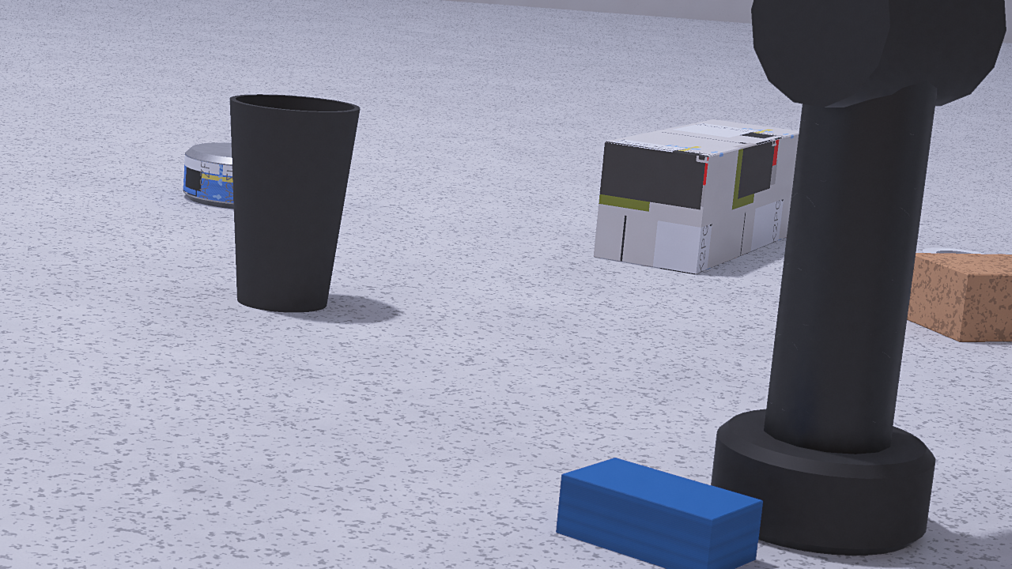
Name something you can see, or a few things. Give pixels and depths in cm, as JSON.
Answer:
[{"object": "cup", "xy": [288, 196], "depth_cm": 101.2}]

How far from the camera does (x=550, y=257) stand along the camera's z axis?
1255mm

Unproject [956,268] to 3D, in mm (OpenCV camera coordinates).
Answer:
(258, -9, 1113)

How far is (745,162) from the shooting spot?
129.3cm

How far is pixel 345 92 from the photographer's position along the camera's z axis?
6.885 ft

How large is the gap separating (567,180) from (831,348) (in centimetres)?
89.1

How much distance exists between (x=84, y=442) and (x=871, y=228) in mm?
318

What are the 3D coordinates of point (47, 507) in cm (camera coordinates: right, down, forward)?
(-16.3, 7.9, 69.2)

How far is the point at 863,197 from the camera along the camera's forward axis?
27.76 inches

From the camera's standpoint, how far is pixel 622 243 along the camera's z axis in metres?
1.257

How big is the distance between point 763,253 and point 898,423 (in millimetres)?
435

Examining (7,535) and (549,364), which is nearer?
(7,535)

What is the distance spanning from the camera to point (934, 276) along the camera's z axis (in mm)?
1130

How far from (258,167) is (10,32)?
1527 mm

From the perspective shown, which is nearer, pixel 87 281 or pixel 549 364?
pixel 549 364

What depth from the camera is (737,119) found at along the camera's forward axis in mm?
2180

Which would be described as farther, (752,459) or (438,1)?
(438,1)

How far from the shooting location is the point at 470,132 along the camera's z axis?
1856mm
